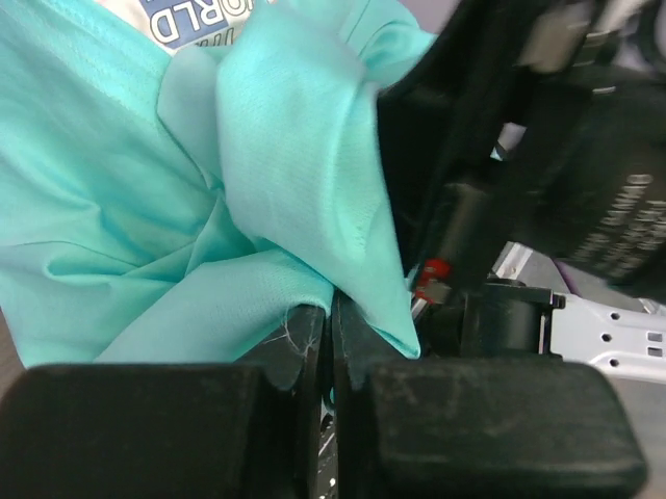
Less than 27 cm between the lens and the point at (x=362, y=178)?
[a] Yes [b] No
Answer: a
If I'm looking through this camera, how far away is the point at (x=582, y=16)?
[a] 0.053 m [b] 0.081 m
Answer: b
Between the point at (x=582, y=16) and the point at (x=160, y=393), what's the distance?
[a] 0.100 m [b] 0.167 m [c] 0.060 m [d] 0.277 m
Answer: a
